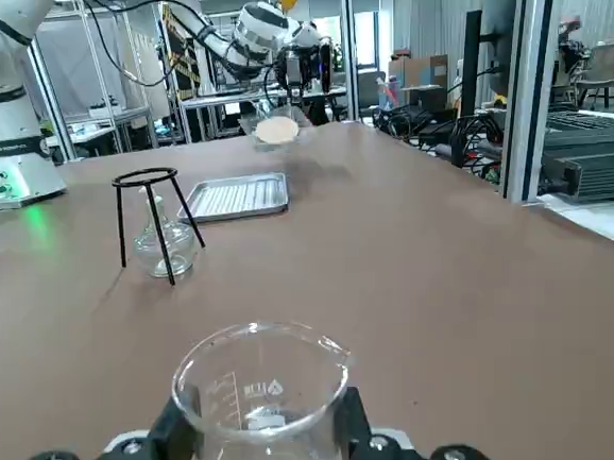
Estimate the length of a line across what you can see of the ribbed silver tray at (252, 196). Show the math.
Actual span ≈ 19.6 cm
Opposite edges: (187, 203), (287, 191)
Apparent span = sqrt((287 - 187)^2 + (203 - 191)^2) = 101 px
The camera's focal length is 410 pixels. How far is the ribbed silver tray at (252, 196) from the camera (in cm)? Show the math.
Depth = focal length * actual span / apparent span = 410 * 19.6 / 101 = 79.6 cm
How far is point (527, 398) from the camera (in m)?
0.282
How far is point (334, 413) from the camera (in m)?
0.138
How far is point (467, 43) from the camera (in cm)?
122.5
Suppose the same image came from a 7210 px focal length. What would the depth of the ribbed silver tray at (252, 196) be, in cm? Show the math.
Depth = focal length * actual span / apparent span = 7210 * 19.6 / 101 = 1399.2 cm
